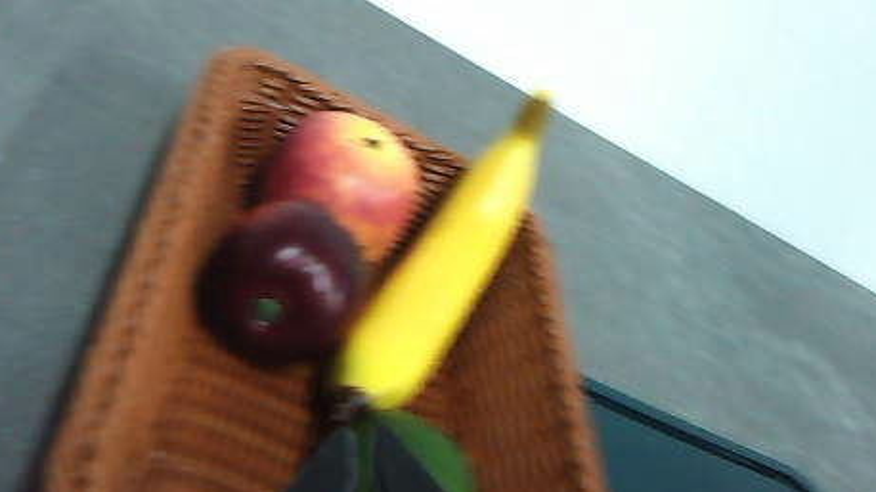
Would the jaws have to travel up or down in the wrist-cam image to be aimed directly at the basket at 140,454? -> Aiming the end effector at the basket at 140,454 requires, in the camera image, a move down.
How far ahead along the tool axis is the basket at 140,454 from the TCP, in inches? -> The basket at 140,454 lies ahead of the gripper tips, along the gripper axis, by 5.3 in.
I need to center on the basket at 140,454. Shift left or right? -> To grasp the basket at 140,454, the jaws have to slide left.
